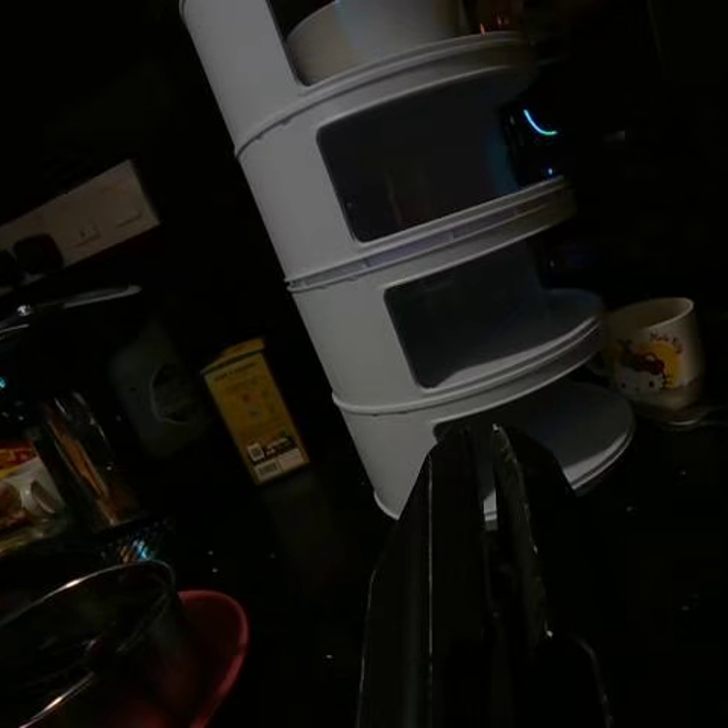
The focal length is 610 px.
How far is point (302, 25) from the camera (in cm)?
43.3
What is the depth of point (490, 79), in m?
0.412
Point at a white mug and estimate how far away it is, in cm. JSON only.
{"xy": [652, 352], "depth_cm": 51.4}
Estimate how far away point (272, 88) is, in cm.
38.9
